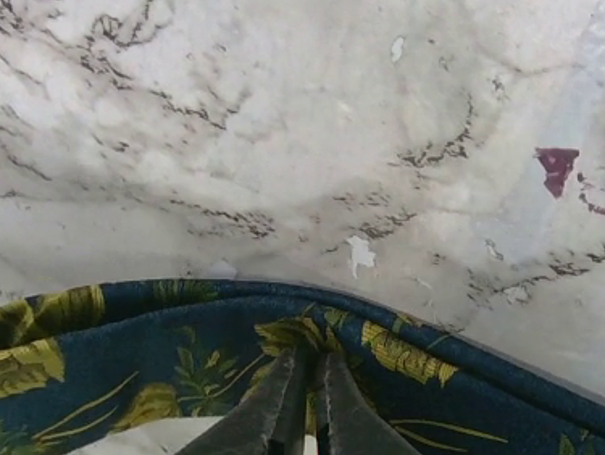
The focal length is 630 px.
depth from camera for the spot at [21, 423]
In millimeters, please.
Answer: About 135 mm.
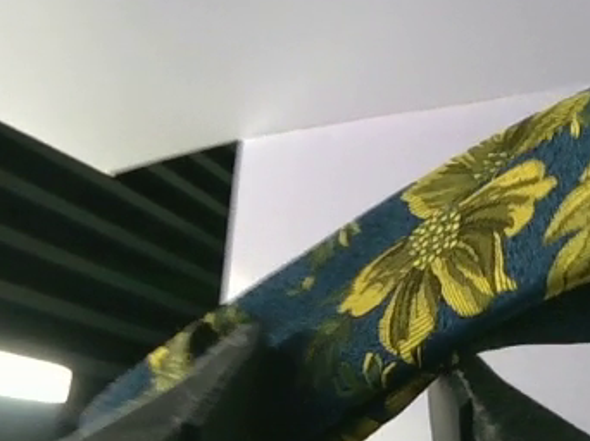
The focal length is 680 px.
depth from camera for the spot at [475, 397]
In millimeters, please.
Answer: About 96 mm.
